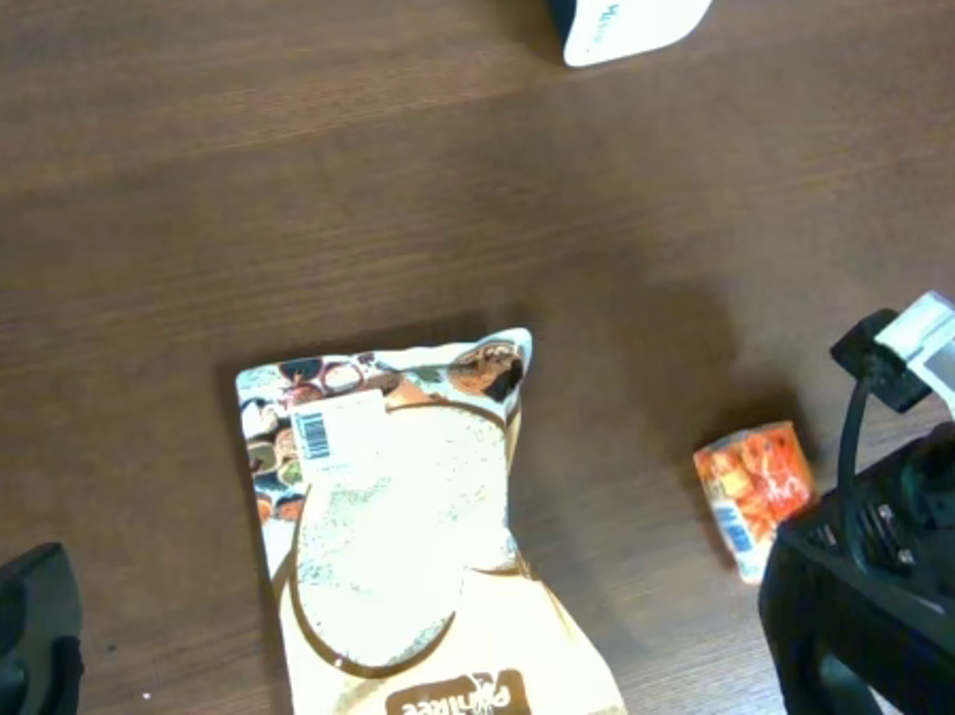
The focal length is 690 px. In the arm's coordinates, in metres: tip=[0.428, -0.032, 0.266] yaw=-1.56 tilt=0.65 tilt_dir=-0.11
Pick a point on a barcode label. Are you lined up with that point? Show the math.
Barcode label: at (311, 428)
Where the gripper would land if lowered straight down: (375, 497)
Error right in the picture ~ -0.034 m
Error up in the picture ~ 0.035 m
Picture right, in the arm's axes = (cos(yaw), sin(yaw)) = (cos(-1.56), sin(-1.56)) = (0.011, -1.000)
Picture up, in the arm's axes = (-sin(yaw), cos(yaw)) = (1.000, 0.011)
Move = error right * picture right + error up * picture up = -0.034 * (0.011, -1.000) + 0.035 * (1.000, 0.011) = (0.035, 0.034) m
Goal = tip + move = (0.428, -0.032) + (0.035, 0.034) = (0.463, 0.002) m
Distance to move = sqrt(0.035**2 + 0.034**2) = 0.049 m
Lined up (within 0.02 m)? 0.049 >= 0.02, so no
